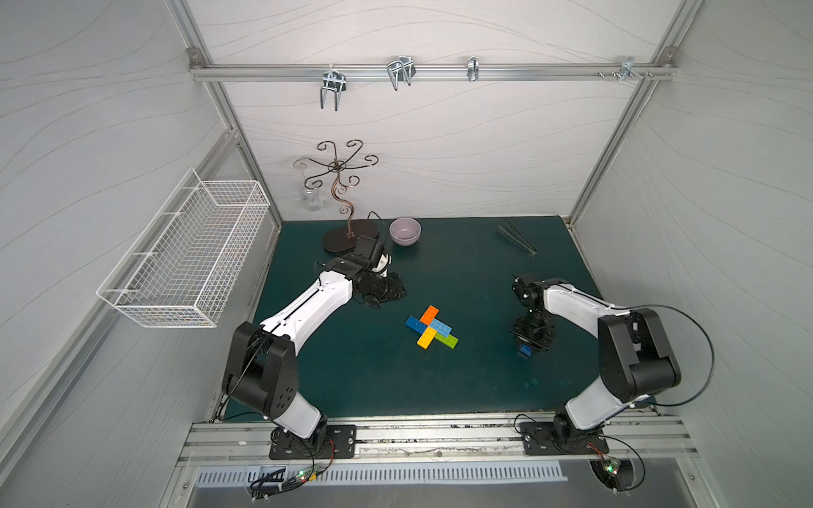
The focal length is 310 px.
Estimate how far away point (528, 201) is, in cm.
120.4
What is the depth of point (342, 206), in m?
1.06
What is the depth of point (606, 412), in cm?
56.0
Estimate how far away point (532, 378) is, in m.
0.85
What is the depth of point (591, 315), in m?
0.55
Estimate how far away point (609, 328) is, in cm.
48.3
